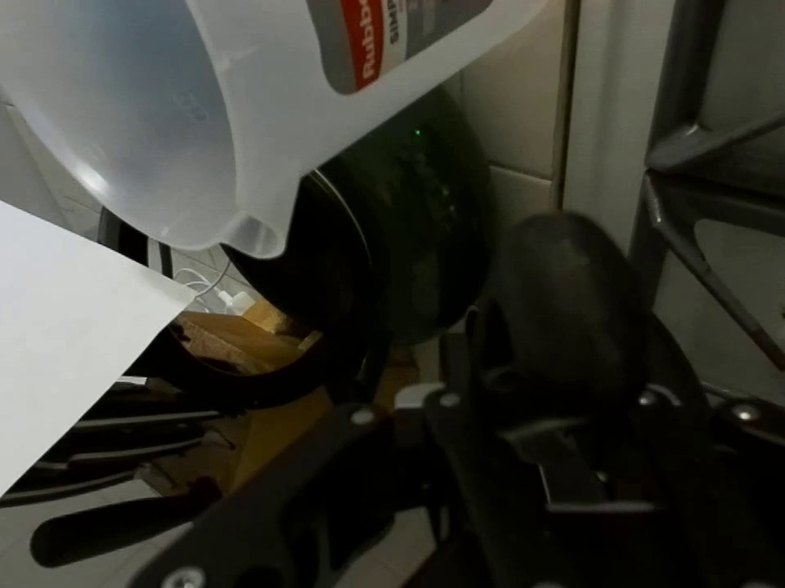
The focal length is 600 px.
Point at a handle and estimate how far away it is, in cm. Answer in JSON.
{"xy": [95, 532], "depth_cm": 36.6}
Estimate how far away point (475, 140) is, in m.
0.36
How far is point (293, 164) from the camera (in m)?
0.17
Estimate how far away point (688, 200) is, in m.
0.31
